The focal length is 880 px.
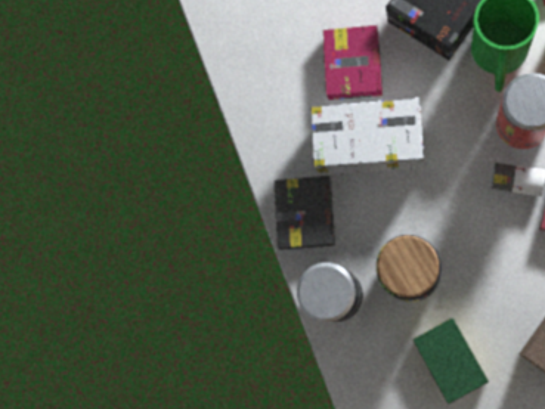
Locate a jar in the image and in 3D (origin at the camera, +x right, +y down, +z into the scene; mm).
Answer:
(408, 267), at (148, 69, 961)

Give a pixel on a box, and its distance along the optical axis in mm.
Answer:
(352, 62), 1113 mm

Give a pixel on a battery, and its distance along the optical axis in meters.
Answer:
(519, 179), 1.054 meters

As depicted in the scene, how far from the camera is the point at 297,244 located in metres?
1.098

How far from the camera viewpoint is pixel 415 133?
1044 mm

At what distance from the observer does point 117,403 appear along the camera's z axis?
2105 millimetres

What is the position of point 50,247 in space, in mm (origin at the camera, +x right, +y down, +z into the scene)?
(-538, 103, 2185)

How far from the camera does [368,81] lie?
110.6 centimetres

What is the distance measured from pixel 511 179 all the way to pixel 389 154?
15.3 centimetres

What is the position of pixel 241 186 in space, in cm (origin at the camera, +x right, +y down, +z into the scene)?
(-7.4, -4.3, 211.9)

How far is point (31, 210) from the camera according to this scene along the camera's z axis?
220.6 cm

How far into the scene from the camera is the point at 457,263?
1087 millimetres

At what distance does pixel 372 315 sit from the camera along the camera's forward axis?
1.097 m

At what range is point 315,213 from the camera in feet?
3.605
